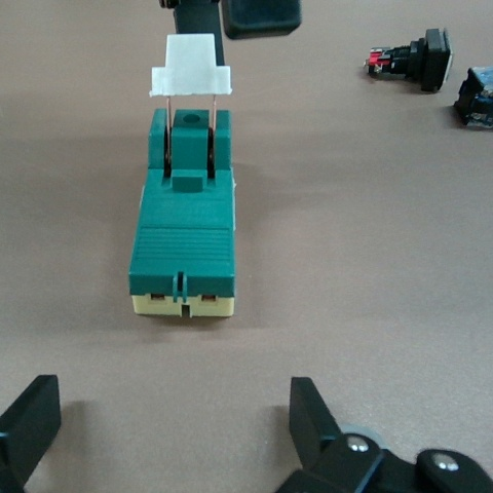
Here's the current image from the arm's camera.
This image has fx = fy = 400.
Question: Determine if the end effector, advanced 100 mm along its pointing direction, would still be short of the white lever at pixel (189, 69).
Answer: Nope.

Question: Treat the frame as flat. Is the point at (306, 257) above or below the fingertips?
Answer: In the frame, the point at (306, 257) is above the fingertips.

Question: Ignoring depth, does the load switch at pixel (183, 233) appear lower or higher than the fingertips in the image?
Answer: In the image, the load switch at pixel (183, 233) appears higher than the fingertips.

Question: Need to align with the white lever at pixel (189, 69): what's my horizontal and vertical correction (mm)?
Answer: Go 5 mm right and 151 mm up.

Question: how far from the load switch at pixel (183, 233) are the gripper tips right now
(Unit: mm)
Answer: Approximately 70 mm.

